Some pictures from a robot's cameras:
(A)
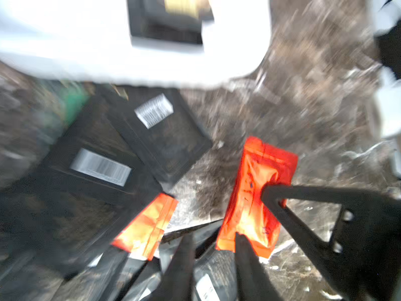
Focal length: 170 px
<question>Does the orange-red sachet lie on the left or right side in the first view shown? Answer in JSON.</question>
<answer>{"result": "left"}</answer>
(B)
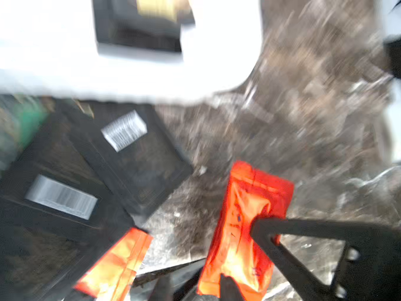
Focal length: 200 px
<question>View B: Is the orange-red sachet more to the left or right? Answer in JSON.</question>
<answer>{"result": "left"}</answer>
